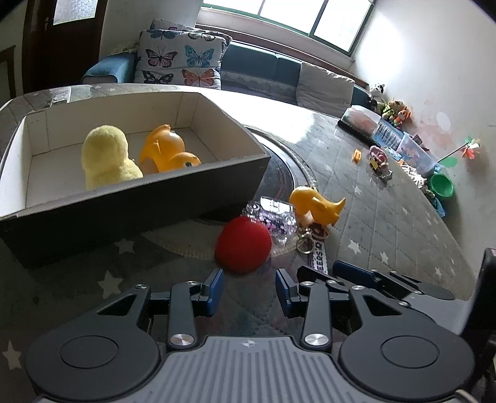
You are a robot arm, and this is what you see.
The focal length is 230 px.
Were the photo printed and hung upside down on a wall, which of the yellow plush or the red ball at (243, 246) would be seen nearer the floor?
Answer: the yellow plush
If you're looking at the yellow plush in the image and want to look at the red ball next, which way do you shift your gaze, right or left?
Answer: right
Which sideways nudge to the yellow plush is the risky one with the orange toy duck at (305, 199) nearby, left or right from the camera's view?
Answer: right
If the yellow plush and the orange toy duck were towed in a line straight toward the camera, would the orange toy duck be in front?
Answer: no
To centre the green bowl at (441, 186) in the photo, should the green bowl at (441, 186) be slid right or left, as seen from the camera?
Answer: left
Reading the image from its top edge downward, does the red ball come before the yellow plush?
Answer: no
